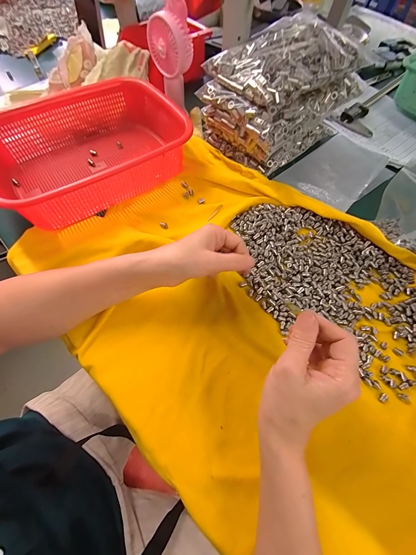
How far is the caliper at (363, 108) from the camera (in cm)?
49.8
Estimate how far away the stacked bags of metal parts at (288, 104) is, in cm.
38.0
